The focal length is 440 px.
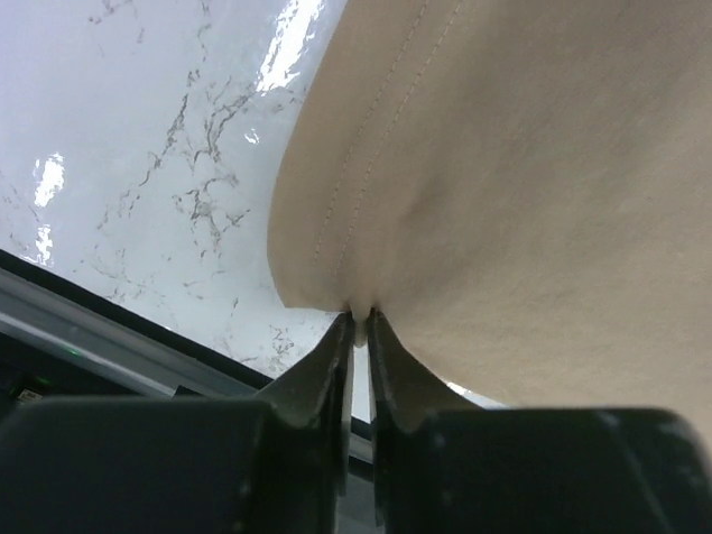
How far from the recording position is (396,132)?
116 millimetres

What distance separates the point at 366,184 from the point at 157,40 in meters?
0.064

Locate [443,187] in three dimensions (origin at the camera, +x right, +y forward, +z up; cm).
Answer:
(2.4, 12.3, 2.2)

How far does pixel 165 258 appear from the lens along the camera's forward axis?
0.484ft

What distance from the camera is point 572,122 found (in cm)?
10.9

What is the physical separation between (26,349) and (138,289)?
2.47 inches

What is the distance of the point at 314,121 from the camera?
0.116 m

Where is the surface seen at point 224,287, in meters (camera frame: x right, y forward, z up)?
(-0.045, 0.151, -0.007)

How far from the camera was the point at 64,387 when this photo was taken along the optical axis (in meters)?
0.177

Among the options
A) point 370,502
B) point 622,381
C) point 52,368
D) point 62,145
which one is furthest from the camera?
point 370,502

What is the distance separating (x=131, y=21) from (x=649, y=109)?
0.128m

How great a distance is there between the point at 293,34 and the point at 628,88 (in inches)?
3.20

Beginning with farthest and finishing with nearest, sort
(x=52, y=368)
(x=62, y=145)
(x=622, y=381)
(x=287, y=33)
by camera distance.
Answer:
(x=52, y=368), (x=622, y=381), (x=62, y=145), (x=287, y=33)

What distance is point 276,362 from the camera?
16.9cm

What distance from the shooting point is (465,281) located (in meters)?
0.139

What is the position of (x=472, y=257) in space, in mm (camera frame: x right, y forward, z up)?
(36, 134, 3)

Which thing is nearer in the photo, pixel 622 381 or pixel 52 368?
pixel 622 381

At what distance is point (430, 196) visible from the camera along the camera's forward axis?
4.90 inches

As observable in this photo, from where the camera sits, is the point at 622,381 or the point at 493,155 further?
the point at 622,381

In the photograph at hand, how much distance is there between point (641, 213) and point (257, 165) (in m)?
0.109

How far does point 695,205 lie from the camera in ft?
0.384

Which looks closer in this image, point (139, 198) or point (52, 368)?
point (139, 198)

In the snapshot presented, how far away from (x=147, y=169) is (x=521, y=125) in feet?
0.346
